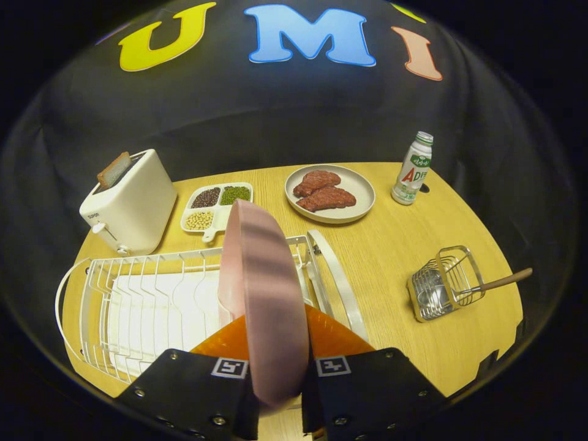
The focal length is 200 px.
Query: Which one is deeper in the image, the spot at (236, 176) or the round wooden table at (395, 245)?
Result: The spot at (236, 176) lies farther out.
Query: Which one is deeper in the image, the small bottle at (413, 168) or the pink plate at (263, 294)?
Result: The small bottle lies farther out.
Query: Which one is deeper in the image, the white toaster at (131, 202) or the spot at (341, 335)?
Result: The white toaster at (131, 202) lies farther out.
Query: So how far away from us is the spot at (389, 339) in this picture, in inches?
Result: 8.2 in from the camera.
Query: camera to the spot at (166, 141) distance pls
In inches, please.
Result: The camera is 18.9 in from the spot at (166, 141).
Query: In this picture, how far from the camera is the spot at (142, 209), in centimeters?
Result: About 30.1 cm.
